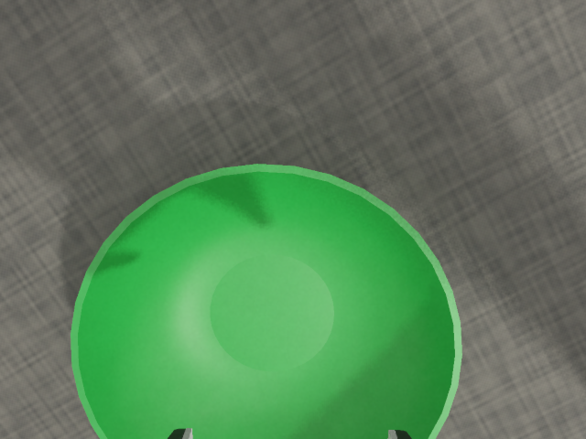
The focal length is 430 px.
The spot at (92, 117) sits 8.6 inches from the camera.
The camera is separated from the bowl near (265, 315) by 9.2 inches.
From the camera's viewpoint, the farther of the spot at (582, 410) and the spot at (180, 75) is the spot at (582, 410).
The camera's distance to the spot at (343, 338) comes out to 9.2 inches.
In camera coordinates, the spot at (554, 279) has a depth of 9.2 inches.
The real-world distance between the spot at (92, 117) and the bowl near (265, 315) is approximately 5.3 inches.
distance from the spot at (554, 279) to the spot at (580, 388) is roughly 2.7 inches
